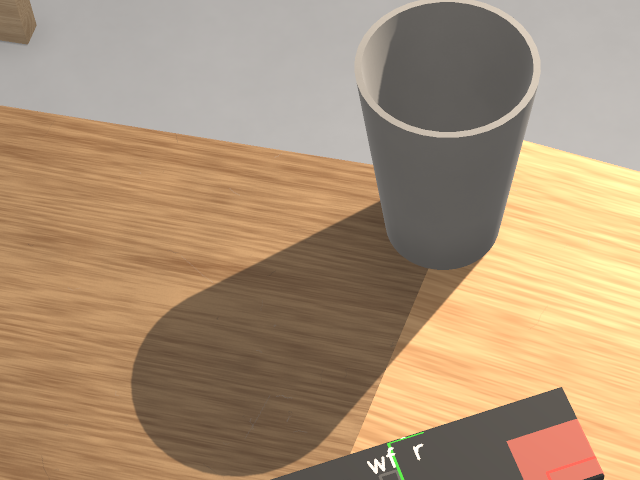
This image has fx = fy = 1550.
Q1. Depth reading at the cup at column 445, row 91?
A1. 714 mm.

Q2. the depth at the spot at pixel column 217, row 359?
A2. 709 mm.

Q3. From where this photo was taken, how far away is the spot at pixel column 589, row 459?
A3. 626 mm.

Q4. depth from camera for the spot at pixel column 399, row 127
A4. 635 mm.

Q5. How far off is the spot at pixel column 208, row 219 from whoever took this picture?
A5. 755 mm.

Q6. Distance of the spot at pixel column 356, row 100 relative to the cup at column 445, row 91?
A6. 1177 mm.

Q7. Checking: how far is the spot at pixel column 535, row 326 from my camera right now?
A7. 711 mm.

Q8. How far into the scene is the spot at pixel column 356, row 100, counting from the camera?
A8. 1886 mm.

